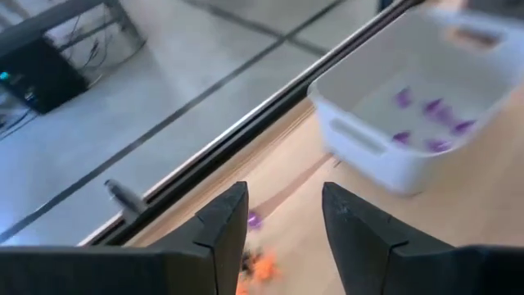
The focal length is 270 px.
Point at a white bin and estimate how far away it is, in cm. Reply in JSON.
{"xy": [419, 87], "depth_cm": 34.1}
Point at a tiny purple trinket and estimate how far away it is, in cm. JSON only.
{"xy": [255, 221], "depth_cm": 28.3}
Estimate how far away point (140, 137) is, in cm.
182.4
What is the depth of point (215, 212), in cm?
7.6
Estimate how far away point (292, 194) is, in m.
0.294
